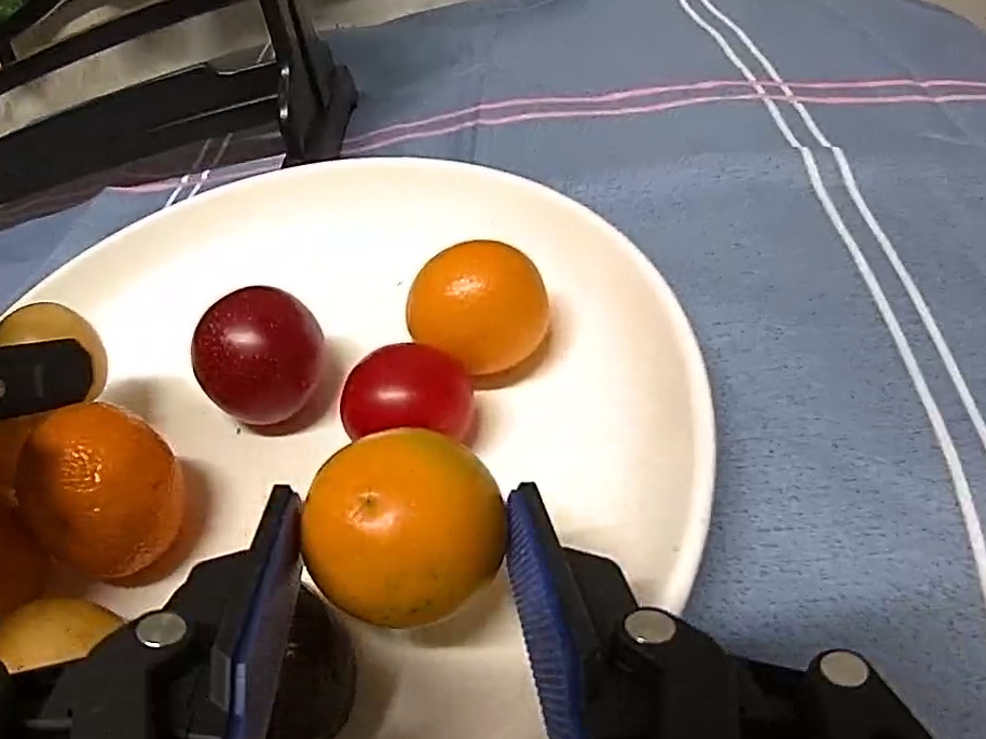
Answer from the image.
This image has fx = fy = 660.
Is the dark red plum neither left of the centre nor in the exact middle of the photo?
no
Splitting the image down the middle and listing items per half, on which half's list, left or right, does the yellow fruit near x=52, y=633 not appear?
right
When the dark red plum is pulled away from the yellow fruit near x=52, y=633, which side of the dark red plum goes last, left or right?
left
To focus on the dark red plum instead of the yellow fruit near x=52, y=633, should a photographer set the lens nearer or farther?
farther
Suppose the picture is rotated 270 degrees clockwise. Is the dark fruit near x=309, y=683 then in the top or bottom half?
bottom
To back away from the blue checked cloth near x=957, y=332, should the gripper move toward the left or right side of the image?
left
